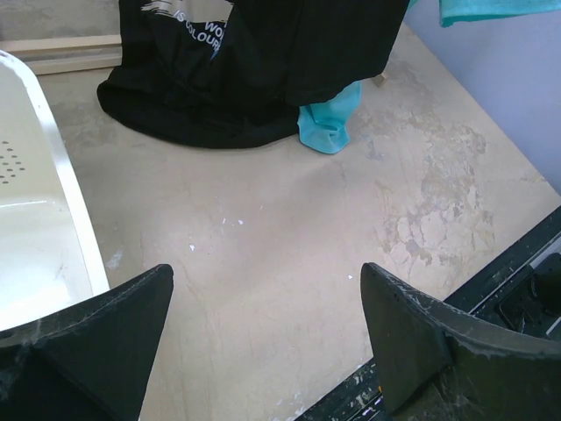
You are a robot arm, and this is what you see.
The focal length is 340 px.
the spot at pixel (123, 296) depth (from camera) ... 102 millimetres.
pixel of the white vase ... No white vase in view.
